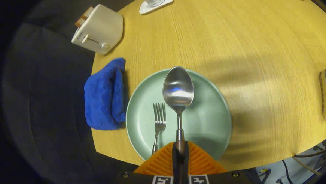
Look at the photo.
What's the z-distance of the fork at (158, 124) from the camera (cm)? 21.6 cm.
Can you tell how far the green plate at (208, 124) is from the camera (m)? 0.171 m.
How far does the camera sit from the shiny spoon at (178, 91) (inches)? 5.6 in.
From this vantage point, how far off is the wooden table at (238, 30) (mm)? 176 mm.
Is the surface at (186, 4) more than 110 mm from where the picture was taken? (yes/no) Yes.
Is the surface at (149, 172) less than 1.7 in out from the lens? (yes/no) No.
